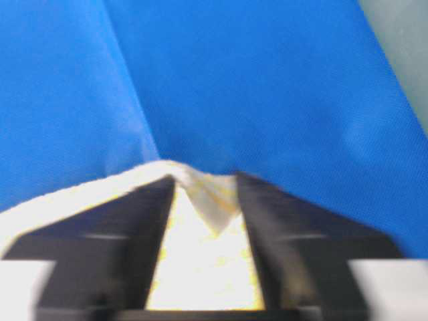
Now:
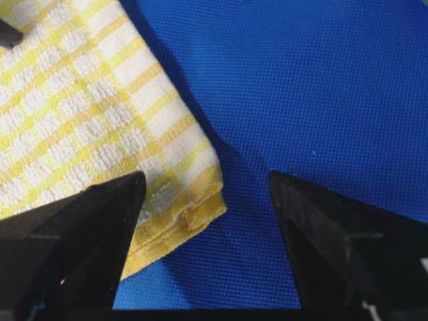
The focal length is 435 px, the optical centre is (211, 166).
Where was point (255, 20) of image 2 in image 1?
[327, 165]
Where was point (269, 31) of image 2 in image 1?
[335, 176]
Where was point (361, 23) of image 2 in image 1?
[403, 192]
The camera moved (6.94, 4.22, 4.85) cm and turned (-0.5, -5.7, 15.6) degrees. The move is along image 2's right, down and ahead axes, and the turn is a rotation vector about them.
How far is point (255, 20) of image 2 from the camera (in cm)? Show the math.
Same point in image 1: (327, 165)
Lens distortion: small
Without the rotation = (327, 165) rotated by (0.5, 5.7, -15.6) degrees = (369, 123)
Disparity in x = 369 - 255 = 114 px
Pixels from centre = 369 - 211 = 158 px
Depth = (focal length · move right - pixels from centre · move ahead) / disparity = (435 · 6.94 - 158 · 4.85) / 114 = (3018.9 - 766.3) / 114 = 2252.6 / 114 = 19.8 cm
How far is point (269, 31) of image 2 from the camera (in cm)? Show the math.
Same point in image 1: (335, 176)
Lens distortion: small
Without the rotation = (335, 176) rotated by (0.5, 5.7, -15.6) degrees = (380, 132)
Disparity in x = 380 - 269 = 111 px
Pixels from centre = 380 - 211 = 169 px
Depth = (focal length · move right - pixels from centre · move ahead) / disparity = (435 · 6.94 - 169 · 4.85) / 111 = (3018.9 - 819.65) / 111 = 2199.25 / 111 = 19.8 cm
